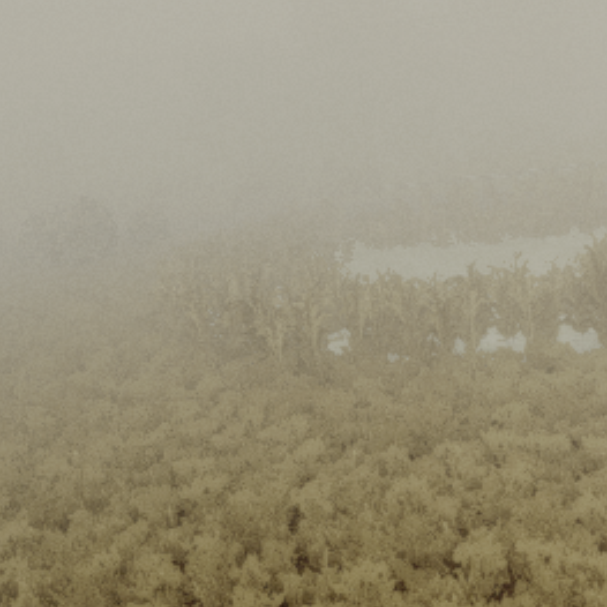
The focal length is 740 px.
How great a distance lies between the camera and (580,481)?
9401mm

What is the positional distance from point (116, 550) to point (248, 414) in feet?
14.0

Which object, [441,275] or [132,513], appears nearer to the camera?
[132,513]

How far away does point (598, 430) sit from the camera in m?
10.5

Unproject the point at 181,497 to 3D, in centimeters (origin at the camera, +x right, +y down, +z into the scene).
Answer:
(-168, 267, 1044)

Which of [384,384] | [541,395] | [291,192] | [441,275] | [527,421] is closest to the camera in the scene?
[527,421]

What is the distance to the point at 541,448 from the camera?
1004cm

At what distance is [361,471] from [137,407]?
214 inches

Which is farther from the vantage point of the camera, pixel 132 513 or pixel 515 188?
pixel 515 188

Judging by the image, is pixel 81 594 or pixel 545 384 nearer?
pixel 81 594

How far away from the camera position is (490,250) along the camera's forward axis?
1079 inches

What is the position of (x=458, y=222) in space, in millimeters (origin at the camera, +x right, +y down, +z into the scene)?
(6327, -3340, 29714)

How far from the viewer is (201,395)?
1491 cm

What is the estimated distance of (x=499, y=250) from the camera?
2880 centimetres

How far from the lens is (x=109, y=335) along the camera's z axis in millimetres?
21320

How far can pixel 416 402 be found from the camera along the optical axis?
39.1ft

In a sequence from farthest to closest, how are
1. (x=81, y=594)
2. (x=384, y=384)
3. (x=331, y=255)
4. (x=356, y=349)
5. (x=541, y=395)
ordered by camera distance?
(x=331, y=255) → (x=356, y=349) → (x=384, y=384) → (x=541, y=395) → (x=81, y=594)

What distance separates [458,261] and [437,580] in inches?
844
